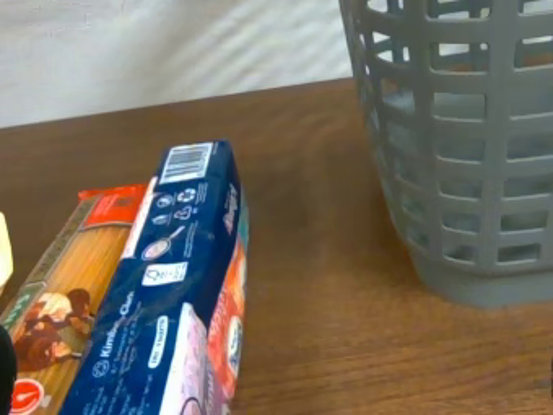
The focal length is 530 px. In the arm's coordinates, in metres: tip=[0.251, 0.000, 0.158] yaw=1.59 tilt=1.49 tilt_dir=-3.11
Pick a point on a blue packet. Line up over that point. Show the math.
Blue packet: pixel (169, 308)
Where the gripper would land: below the image
Offset right in the image ≈ -0.072 m
Offset up in the image ≈ 0.105 m
Image right, in the arm's axes = (cos(yaw), sin(yaw)) = (cos(1.59), sin(1.59)) = (-0.019, 1.000)
Image up, in the arm's axes = (-sin(yaw), cos(yaw)) = (-1.000, -0.019)
Move = offset right · image right + offset up · image up = -0.072 · (-0.019, 1.000) + 0.105 · (-1.000, -0.019) = (-0.104, -0.074) m
New position = tip + move = (0.251, 0.000) + (-0.104, -0.074) = (0.147, -0.074) m
Length of the move = √((-0.104)² + (-0.074)²) = 0.128 m
Lined up before the move (within 0.02 m)? 0.128 ≥ 0.02, so no
